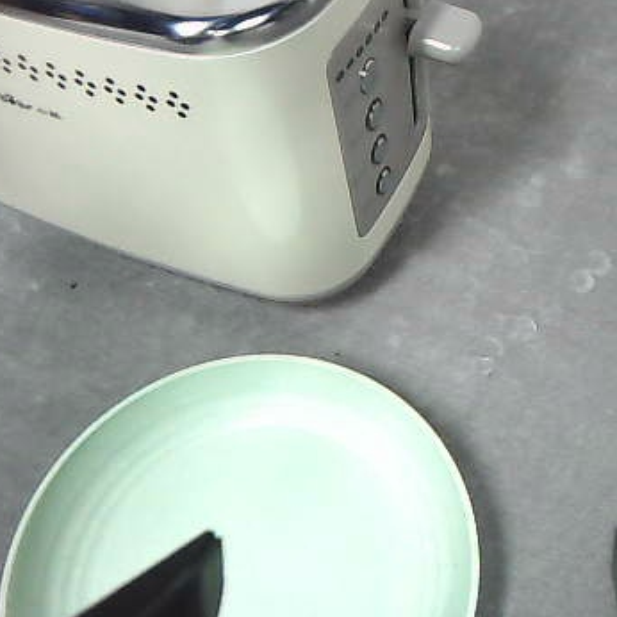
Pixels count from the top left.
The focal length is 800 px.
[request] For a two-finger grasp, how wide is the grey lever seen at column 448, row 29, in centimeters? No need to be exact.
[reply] My estimate is 3 cm.
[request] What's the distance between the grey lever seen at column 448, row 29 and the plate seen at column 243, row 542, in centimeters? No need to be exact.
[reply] Roughly 24 cm in a straight line.
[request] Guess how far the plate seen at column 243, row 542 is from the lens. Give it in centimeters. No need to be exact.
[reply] It's 37 cm away.
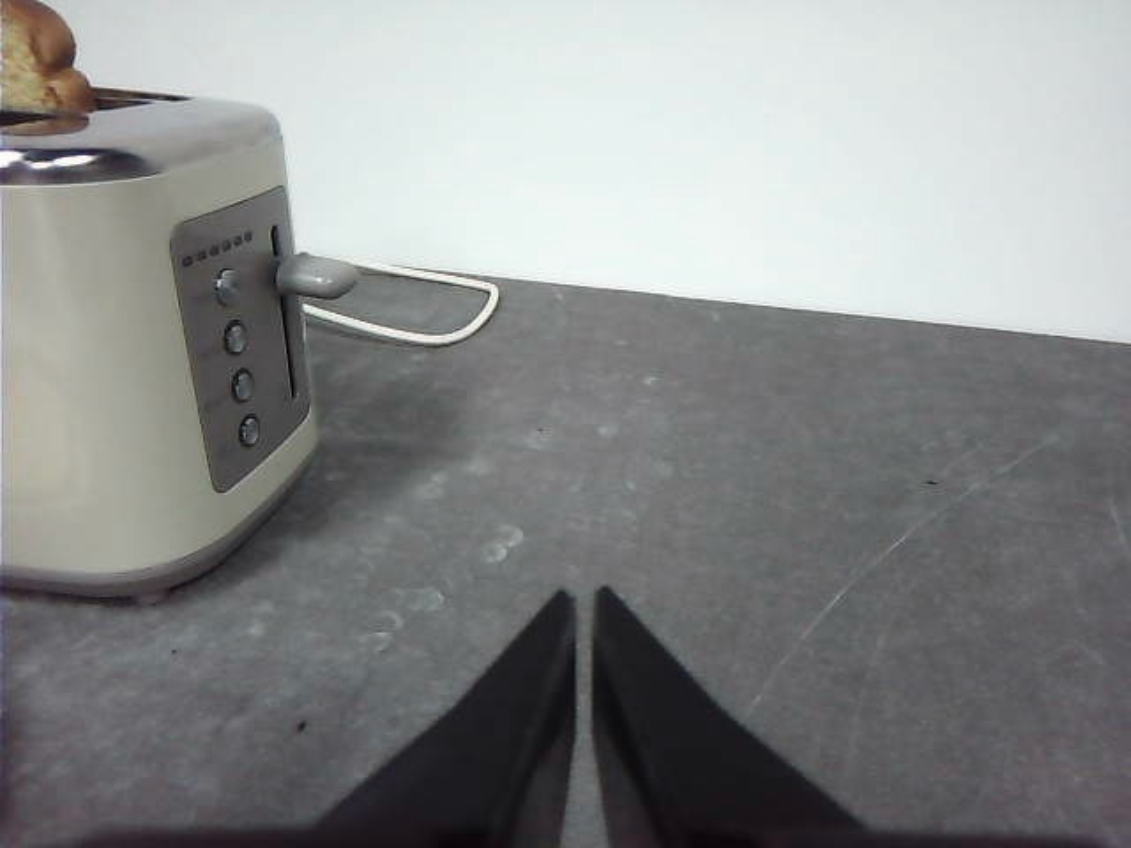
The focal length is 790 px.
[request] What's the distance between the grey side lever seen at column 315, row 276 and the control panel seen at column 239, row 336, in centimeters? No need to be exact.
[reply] Roughly 4 cm in a straight line.
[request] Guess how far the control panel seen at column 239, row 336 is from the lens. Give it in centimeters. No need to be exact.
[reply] It's 32 cm away.
